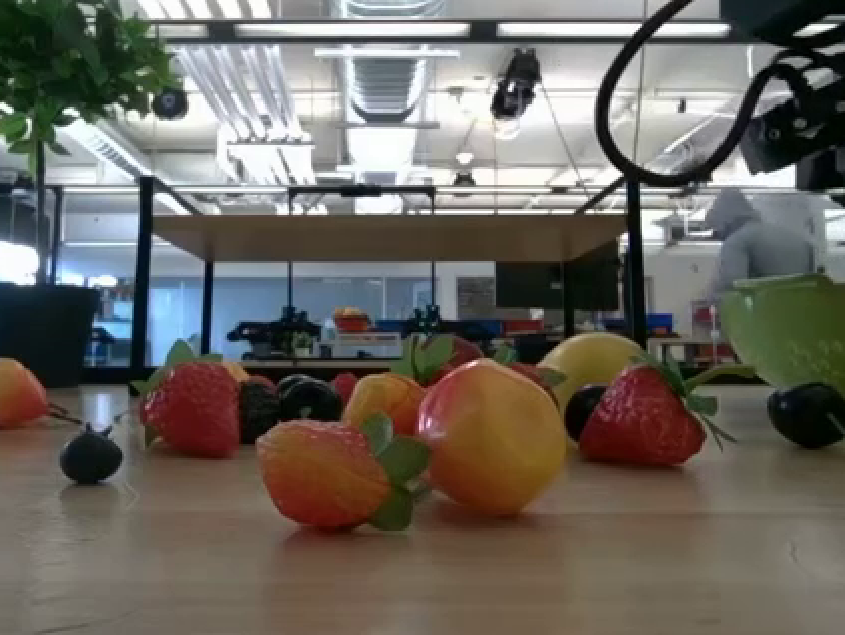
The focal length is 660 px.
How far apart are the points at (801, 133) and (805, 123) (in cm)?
0.5
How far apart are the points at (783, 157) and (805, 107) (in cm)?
2.9
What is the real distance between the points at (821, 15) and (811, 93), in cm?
4.1
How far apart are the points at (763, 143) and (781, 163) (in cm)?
1.4
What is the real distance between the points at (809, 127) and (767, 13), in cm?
5.8
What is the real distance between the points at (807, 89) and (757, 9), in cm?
4.5
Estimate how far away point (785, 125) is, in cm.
31.7
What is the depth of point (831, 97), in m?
0.309
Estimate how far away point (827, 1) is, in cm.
30.2
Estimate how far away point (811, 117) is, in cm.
31.2
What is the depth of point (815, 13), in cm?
31.3
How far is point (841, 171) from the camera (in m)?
0.419
